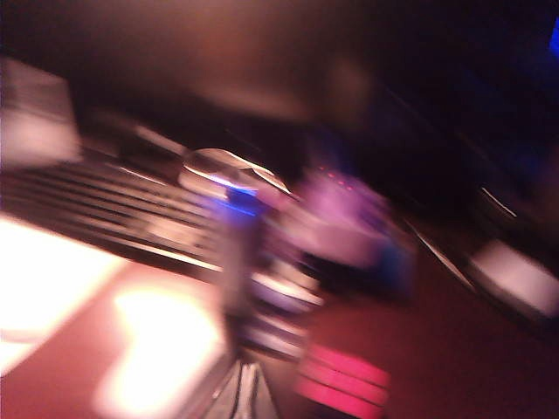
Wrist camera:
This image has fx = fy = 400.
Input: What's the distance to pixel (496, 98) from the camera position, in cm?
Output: The depth is 75.3 centimetres.
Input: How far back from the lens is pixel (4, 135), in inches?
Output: Around 30.0 inches.
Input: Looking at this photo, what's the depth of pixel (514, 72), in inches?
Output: Pixel (514, 72) sits about 29.0 inches away.
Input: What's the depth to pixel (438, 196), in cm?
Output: Looks like 72.3 centimetres.
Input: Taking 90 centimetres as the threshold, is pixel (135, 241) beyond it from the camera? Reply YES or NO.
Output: NO.
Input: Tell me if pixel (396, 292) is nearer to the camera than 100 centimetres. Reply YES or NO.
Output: YES.
